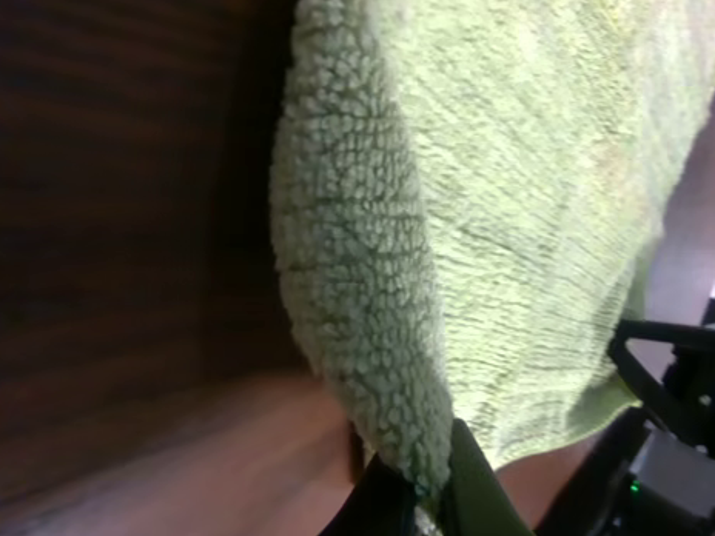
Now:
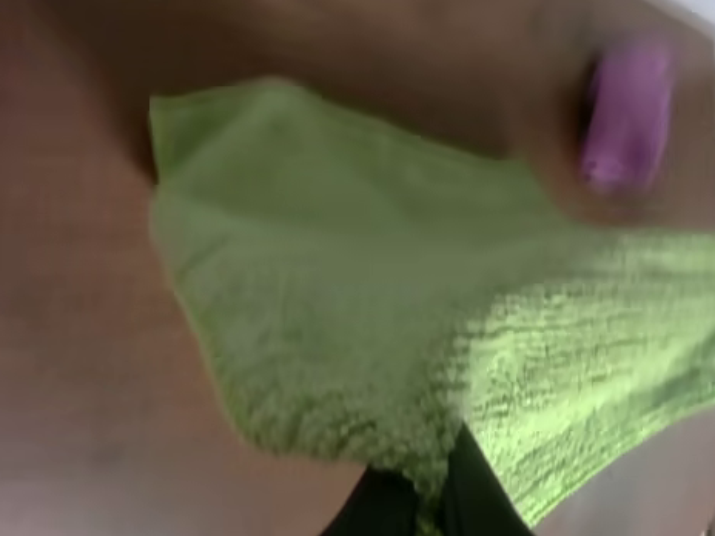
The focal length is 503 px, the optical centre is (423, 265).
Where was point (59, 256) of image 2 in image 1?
out of view
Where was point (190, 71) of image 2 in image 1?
out of view
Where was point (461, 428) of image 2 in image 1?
on the gripper
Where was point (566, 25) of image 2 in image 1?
out of view
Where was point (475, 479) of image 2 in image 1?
on the gripper
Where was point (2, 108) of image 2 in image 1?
out of view
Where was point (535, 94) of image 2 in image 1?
out of view
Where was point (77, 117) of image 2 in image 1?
out of view
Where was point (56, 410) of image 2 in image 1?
out of view
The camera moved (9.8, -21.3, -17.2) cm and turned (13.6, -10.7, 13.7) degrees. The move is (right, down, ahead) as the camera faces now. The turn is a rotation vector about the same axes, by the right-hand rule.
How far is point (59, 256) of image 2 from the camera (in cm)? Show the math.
Match in image 1: out of view, so can't triangulate
Depth ≈ 21.4 cm
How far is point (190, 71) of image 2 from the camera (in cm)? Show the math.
Match in image 1: out of view, so can't triangulate
Depth ≈ 25.2 cm
